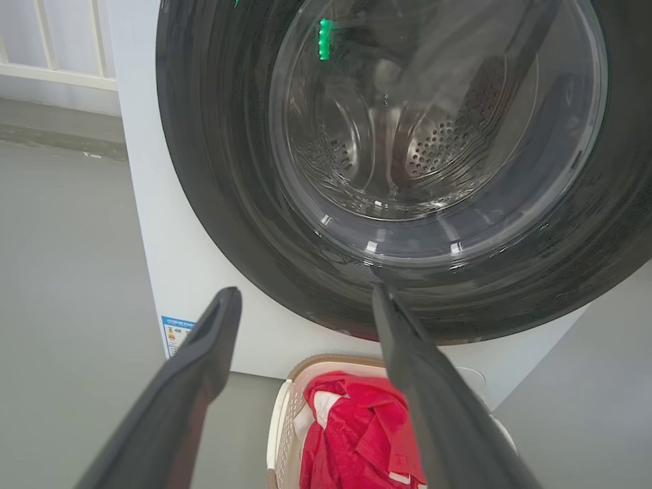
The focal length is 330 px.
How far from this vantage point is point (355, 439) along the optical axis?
1.470ft

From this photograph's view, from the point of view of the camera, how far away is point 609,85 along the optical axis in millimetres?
314

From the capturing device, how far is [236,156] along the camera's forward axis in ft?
1.11

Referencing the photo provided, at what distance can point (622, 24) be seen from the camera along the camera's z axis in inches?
11.14

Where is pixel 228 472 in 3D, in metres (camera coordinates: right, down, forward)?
(-0.141, 0.330, 0.456)

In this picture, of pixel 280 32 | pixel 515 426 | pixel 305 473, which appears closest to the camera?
pixel 280 32

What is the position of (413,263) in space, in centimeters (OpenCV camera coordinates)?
(11.7, 2.5, 44.6)

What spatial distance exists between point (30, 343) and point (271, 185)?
0.52 metres

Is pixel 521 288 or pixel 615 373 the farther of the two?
pixel 615 373

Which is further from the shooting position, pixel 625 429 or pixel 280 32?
pixel 625 429

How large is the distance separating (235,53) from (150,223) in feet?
0.76

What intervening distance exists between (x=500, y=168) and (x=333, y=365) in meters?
0.36

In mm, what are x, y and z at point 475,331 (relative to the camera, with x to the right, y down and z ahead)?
(193, 112, 426)

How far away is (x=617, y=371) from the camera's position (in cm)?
85.2

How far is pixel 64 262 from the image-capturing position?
2.218 ft

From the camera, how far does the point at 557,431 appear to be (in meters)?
0.66

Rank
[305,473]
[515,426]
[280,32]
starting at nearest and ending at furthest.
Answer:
[280,32] < [305,473] < [515,426]

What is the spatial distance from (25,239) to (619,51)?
102.4cm

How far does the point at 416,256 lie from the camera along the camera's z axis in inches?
17.57

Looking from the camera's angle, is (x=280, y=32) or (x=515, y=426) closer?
(x=280, y=32)

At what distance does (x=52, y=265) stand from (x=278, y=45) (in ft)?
2.22

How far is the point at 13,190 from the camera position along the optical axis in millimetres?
811

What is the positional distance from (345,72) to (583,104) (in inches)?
9.46
